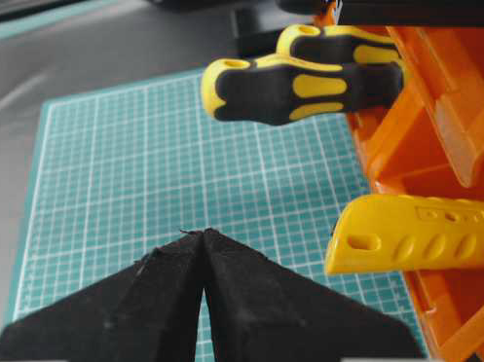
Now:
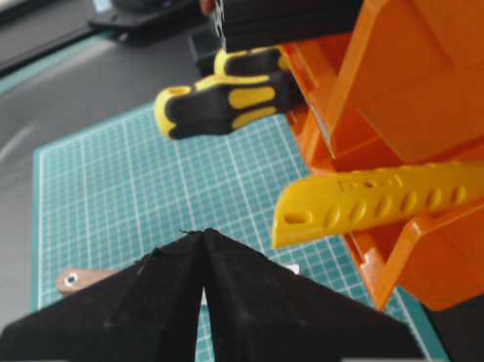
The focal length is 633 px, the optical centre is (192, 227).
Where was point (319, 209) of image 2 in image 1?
[390, 237]
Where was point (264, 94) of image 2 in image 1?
[333, 87]
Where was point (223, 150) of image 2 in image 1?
[250, 139]
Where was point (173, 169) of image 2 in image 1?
[193, 150]
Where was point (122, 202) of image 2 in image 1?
[130, 176]
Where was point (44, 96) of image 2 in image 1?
[63, 46]
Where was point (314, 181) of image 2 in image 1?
[385, 200]
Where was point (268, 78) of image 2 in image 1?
[341, 69]
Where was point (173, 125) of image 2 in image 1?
[222, 103]
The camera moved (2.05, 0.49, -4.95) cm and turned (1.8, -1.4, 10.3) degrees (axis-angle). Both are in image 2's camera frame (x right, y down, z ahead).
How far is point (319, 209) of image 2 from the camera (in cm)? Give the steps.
Match in image 1: (390, 237)
Lens distortion: small
Without the rotation = (390, 237) rotated by (-1.8, 1.4, -10.3) degrees = (407, 220)
Parallax in x = 407 - 319 = 88 px
Pixels from centre = 407 - 192 = 215 px
Depth = (focal length * move right - pixels from centre * move ahead) / parallax = (633 * 2.05 - 215 * (-4.95)) / 88 = (1297.65 - (-1064.25)) / 88 = 2361.9 / 88 = 26.8 cm
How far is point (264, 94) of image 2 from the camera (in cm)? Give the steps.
Match in image 1: (333, 87)
Lens distortion: small
Without the rotation = (333, 87) rotated by (-1.8, 1.4, -10.3) degrees = (323, 83)
Parallax in x = 323 - 264 = 59 px
Pixels from centre = 323 - 192 = 131 px
Depth = (focal length * move right - pixels from centre * move ahead) / parallax = (633 * 2.05 - 131 * (-4.95)) / 59 = (1297.65 - (-648.45)) / 59 = 1946.1 / 59 = 33.0 cm
